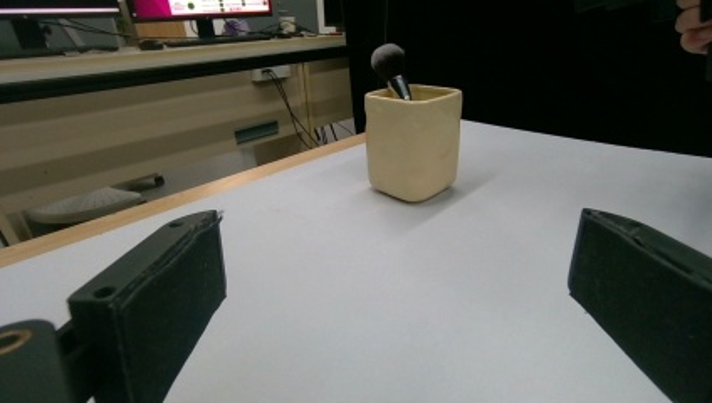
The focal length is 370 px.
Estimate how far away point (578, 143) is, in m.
0.541
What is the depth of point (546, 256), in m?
0.299
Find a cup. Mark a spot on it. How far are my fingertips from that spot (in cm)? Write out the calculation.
Where the fingertips would meet: at (387, 225), depth ≈ 11.4 cm
Cup: at (412, 126), depth ≈ 35.1 cm
Ahead = object depth - fingertip depth = 35.1 - 11.4 = 23.7 cm
Right of the fingertips ≈ 4.4 cm
Down from the fingertips ≈ -7.9 cm
Total distance = √(ahead² + right² + down²) = √(23.7² + 4.4² + (-7.9)²) = 25.4 cm
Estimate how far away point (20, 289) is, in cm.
29.6
